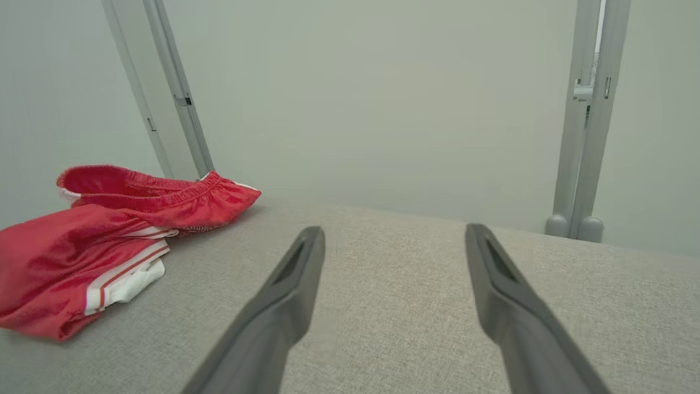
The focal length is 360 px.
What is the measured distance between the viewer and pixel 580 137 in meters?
0.584

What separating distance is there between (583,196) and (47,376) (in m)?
0.773

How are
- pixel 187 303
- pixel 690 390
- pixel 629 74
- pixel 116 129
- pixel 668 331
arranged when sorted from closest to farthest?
pixel 690 390 < pixel 668 331 < pixel 187 303 < pixel 629 74 < pixel 116 129

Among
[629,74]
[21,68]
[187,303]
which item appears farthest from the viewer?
[21,68]

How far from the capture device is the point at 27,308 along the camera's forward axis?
33.9 centimetres

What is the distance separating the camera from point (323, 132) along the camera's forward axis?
84.9cm

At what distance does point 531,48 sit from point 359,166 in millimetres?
425

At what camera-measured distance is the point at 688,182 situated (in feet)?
1.709

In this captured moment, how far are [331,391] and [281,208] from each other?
1.135 ft

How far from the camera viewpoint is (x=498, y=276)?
0.278 ft

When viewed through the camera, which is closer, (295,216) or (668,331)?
(668,331)

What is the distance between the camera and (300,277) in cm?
9.0

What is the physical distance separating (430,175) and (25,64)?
84.3 cm

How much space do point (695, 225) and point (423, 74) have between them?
54.2 cm

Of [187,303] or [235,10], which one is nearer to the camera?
[187,303]

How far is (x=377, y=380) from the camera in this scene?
0.250 metres

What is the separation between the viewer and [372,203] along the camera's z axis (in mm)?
857

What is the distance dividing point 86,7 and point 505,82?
0.915m

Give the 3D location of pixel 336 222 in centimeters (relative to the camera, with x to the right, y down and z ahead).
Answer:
(-1.8, 3.6, 49.0)

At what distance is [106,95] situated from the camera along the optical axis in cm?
88.0

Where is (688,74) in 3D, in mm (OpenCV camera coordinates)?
(498, -181, 472)

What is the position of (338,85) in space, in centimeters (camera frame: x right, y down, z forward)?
(-2.3, -23.7, 77.5)
